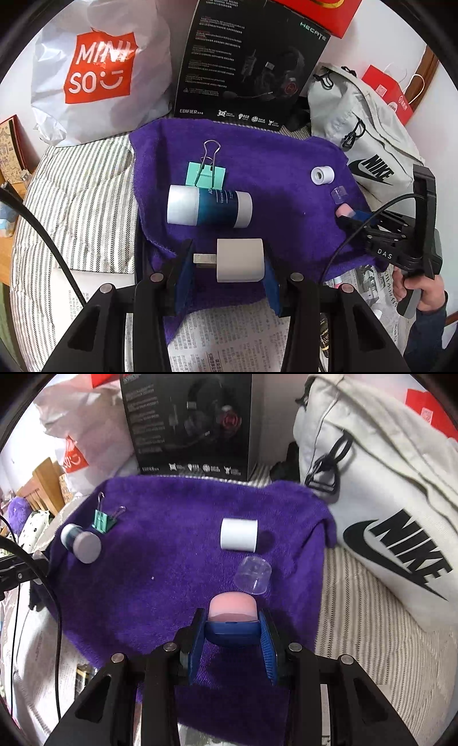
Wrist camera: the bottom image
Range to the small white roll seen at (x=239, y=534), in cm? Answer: 14.8
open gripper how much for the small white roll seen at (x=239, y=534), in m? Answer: 0.032
